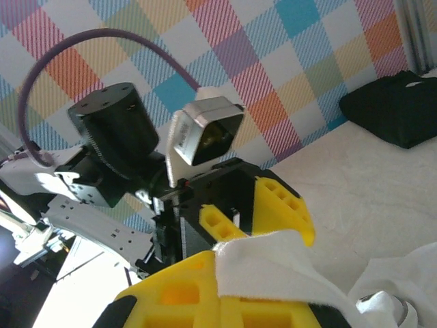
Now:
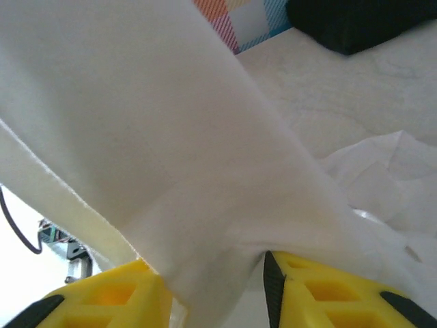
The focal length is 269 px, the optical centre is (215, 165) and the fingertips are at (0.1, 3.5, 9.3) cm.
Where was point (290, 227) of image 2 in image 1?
out of view
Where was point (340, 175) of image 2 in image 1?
[423, 279]
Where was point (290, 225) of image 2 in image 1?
out of view
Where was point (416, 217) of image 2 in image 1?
out of view
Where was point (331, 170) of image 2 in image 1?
[412, 272]
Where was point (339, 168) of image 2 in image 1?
[421, 269]
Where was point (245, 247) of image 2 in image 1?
out of view
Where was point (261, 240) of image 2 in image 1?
out of view
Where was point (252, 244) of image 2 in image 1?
out of view
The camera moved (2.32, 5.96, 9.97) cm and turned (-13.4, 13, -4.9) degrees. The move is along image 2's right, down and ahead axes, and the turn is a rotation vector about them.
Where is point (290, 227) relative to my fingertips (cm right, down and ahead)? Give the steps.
In image 1: out of view, so can't triangulate
Estimated depth ≈ 9.0 cm
Right of the camera = (x - centre x) * depth / focal length = (290 - 215) * 9.0 / 269 = 2.5 cm
Down from the camera = (y - centre y) * depth / focal length = (227 - 165) * 9.0 / 269 = 2.1 cm
Offset = (right, down, depth) - fingertips = (2.5, 2.1, 9.0) - (0.1, 3.5, 9.3) = (2.4, -1.4, -0.3) cm
Would closing now pinch that exact spot? maybe
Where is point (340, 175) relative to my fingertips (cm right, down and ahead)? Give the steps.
In image 1: (423, 279)
Lens distortion: small
With the camera's turn undone = (423, 279) rotated by (13.4, -13, 4.9) degrees = (323, 213)
Shift in y = 213 - 175 = 38 px
Pixels from centre = 213 - 165 = 48 px
Depth = (focal length * move down - pixels from centre * move ahead) / shift = (269 * 5.96 - 48 * 9.97) / 38 = (1603.24 - 478.56) / 38 = 1124.68 / 38 = 29.6 cm
Right of the camera = (x - centre x) * depth / focal length = (340 - 215) * 29.6 / 269 = 13.8 cm
Down from the camera = (y - centre y) * depth / focal length = (175 - 165) * 29.6 / 269 = 1.1 cm
Offset = (right, down, depth) - fingertips = (13.8, 1.1, 29.6) - (0.1, 3.5, 9.3) = (13.7, -2.4, 20.3) cm
Would closing now pinch that exact spot? no
